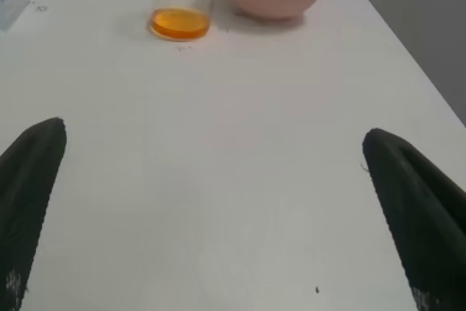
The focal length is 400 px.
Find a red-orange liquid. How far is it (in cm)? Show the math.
Position in the image: (179, 24)
Endpoints: (150, 23), (208, 23)
Size in the image = 208 − 150 = 58 px
Real size ≈ 7.0 cm
Depth = focal length × real size / size in the image = 400 × 7.0 / 58 = 48.3 cm
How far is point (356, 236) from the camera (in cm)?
27.5
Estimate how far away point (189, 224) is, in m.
0.272
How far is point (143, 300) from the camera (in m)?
0.229
